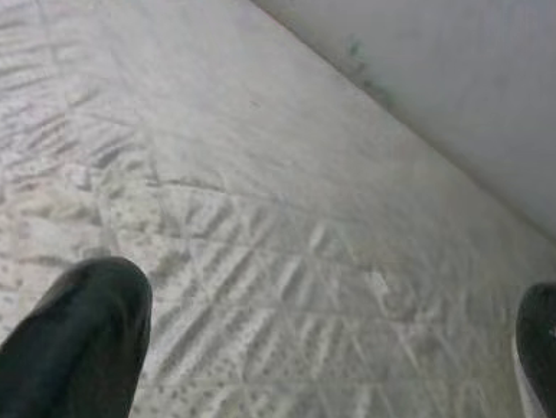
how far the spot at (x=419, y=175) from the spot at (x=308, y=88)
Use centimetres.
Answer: About 29.7 centimetres.
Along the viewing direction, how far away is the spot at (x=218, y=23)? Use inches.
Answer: About 47.3 inches.
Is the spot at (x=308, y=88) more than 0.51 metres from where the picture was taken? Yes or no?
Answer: Yes.
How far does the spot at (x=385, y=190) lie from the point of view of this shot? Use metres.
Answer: About 1.088 metres.
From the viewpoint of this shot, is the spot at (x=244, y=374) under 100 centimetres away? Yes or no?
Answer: Yes.
